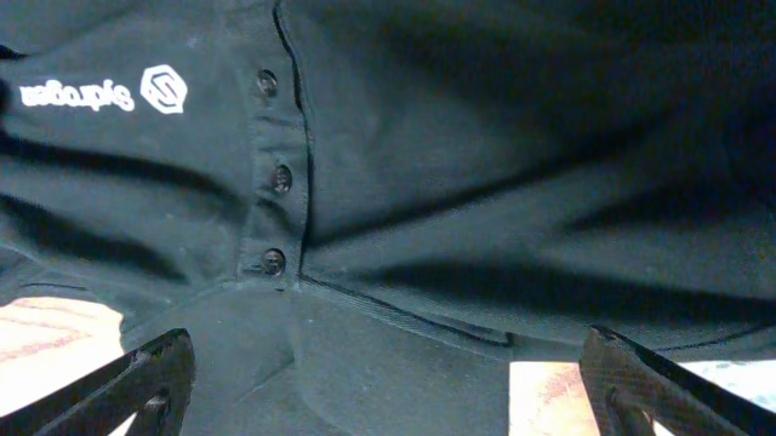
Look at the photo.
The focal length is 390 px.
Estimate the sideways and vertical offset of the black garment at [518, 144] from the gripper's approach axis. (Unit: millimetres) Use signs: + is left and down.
(-56, -30)
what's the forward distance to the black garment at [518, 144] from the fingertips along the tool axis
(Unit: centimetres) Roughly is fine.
9
